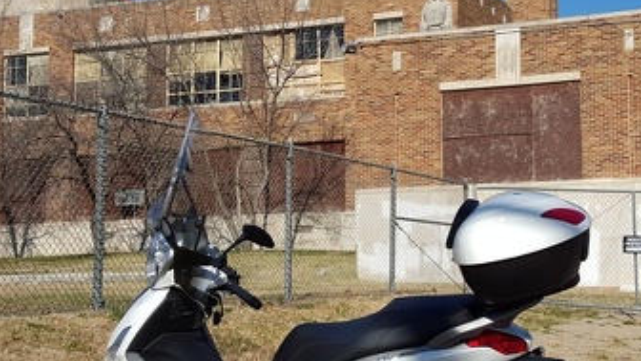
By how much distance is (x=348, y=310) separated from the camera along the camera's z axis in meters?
12.3

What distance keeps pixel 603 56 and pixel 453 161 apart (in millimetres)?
4275

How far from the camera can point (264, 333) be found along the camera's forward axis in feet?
33.3

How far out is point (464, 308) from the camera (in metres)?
4.52

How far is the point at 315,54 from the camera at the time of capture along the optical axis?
38.1 metres

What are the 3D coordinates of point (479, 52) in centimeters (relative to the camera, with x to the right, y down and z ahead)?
(368, -295, 2616)

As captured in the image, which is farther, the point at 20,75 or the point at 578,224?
the point at 20,75

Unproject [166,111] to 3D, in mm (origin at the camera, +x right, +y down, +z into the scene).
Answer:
(-4940, -2228, 37247)

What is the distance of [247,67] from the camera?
1459 inches

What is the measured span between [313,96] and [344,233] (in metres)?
5.83

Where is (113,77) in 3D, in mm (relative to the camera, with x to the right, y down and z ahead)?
(-6708, -3360, 37559)

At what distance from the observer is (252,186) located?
1243 inches

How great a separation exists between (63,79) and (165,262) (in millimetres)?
36762

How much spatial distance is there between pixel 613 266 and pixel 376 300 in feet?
36.6

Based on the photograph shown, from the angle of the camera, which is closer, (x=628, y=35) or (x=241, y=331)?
(x=241, y=331)

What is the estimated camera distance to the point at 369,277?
77.1 feet

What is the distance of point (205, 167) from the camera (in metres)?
29.5

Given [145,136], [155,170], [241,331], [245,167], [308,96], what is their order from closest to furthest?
1. [241,331]
2. [155,170]
3. [145,136]
4. [245,167]
5. [308,96]

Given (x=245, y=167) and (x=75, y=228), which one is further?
(x=245, y=167)

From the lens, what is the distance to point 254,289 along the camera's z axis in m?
14.0

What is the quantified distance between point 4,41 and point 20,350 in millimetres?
35416

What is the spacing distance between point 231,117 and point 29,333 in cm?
2851

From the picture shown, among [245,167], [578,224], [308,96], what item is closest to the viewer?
[578,224]
